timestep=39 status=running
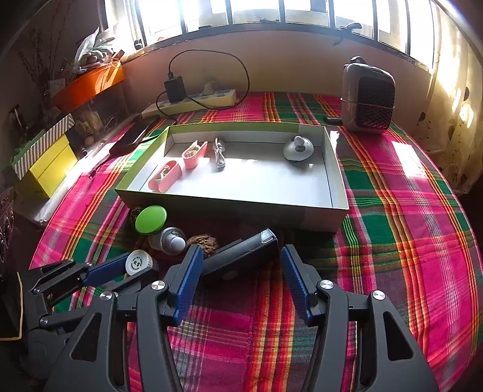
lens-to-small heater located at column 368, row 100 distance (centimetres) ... 22.1
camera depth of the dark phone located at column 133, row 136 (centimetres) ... 33.6
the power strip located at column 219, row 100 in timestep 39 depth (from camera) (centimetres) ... 38.9
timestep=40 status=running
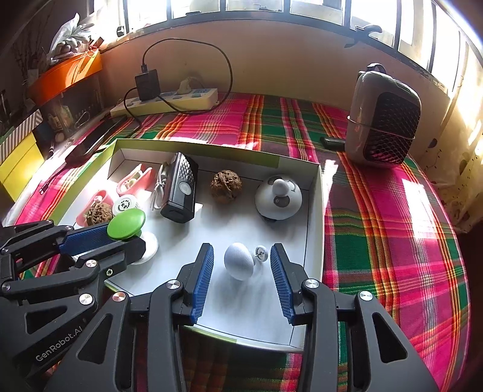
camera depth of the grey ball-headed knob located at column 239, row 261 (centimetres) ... 11.3
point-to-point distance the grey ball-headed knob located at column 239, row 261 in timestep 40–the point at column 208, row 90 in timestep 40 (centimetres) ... 36.2
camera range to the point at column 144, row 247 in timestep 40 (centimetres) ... 12.2
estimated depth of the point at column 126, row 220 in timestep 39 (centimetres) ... 19.6
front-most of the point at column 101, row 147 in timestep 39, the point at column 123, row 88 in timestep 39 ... point at column 101, row 147 in timestep 39
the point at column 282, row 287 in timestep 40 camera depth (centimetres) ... 8.6
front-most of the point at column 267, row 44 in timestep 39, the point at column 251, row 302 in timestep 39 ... point at column 251, row 302 in timestep 39
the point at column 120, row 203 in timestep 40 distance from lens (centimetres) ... 14.5
